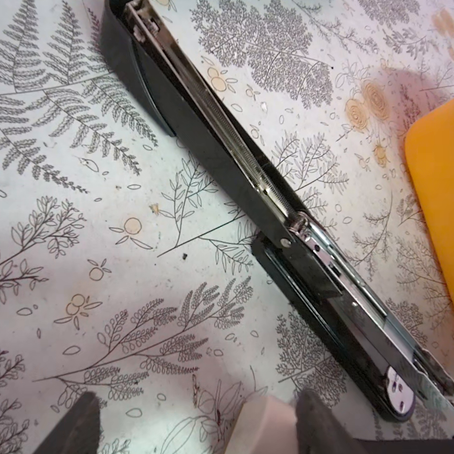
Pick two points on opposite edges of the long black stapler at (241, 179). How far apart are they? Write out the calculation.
True size ≈ 28.6 cm
Edge pixels: (105, 9), (417, 398)
Size in pixels = sqrt((417 - 105)^2 + (398 - 9)^2) = 499 px
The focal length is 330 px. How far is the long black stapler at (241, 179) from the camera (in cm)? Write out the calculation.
Distance = focal length * true size / size in pixels = 330 * 28.6 / 499 = 18.9 cm
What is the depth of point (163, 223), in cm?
17.0
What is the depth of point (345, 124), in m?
0.272
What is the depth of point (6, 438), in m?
0.119
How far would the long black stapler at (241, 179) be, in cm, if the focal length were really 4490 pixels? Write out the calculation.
Distance = focal length * true size / size in pixels = 4490 * 28.6 / 499 = 257.3 cm
